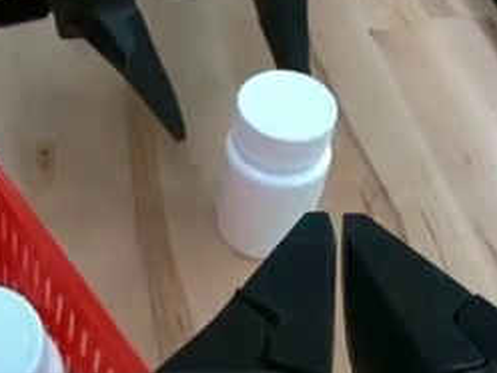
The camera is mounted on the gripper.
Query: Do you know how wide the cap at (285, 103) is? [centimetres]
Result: 3.3 cm
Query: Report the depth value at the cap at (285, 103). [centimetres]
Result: 22.9 cm
